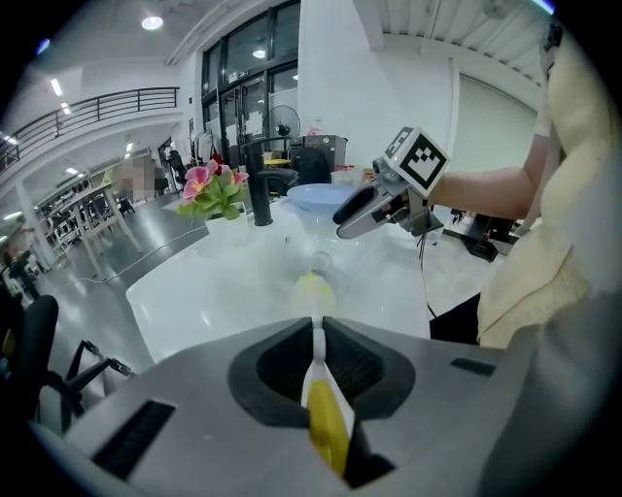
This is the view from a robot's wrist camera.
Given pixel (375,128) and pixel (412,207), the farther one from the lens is pixel (375,128).
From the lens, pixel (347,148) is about 1947 mm away.
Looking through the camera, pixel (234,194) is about 194 mm away.
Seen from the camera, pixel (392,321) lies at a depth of 150 mm.
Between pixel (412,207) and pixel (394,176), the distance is 49 mm.
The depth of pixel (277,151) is 2579 mm.
